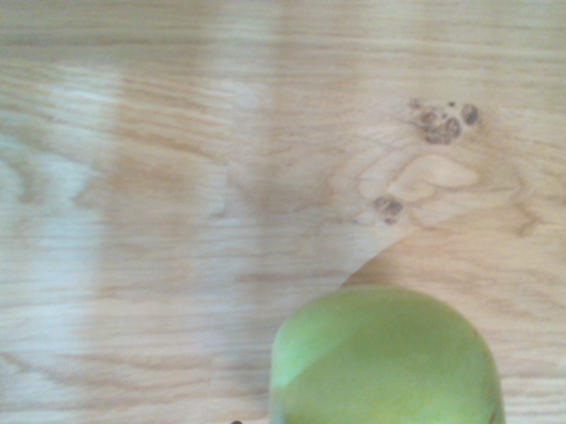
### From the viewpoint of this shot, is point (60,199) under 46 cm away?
Yep

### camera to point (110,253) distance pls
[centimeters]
21.2 cm.

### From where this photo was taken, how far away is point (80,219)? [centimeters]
21.1 cm or so.

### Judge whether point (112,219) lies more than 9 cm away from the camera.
Yep

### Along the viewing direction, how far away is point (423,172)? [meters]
It's about 0.228 m away.

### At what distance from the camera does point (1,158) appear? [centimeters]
It's 20.7 cm away.

